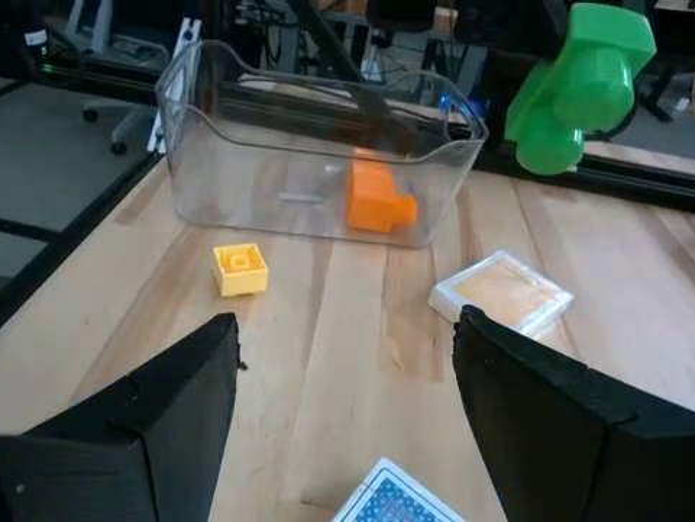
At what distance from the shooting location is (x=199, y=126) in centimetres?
32.7

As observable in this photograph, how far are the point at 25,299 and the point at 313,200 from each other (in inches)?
8.43

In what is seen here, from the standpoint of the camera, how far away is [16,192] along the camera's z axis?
171.4 cm

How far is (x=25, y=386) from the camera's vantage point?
244mm

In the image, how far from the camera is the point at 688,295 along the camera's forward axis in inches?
17.10

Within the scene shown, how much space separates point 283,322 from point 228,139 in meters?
0.14

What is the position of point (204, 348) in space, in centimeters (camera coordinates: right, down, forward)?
(-2.6, 1.6, 8.3)

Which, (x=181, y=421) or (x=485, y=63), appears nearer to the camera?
(x=181, y=421)

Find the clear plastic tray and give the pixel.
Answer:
(319, 138)

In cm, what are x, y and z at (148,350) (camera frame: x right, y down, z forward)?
(-12.2, 5.4, 27.9)

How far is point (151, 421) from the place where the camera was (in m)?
0.06

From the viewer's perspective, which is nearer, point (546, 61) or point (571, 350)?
point (546, 61)

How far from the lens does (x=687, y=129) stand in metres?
3.52

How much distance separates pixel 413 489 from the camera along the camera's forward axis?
22.7 cm

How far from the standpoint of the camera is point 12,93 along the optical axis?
2.39m

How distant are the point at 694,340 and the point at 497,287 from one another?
0.538ft

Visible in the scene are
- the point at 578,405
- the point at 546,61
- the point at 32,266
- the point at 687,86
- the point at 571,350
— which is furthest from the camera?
the point at 687,86

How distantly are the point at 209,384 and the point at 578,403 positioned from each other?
0.187 feet
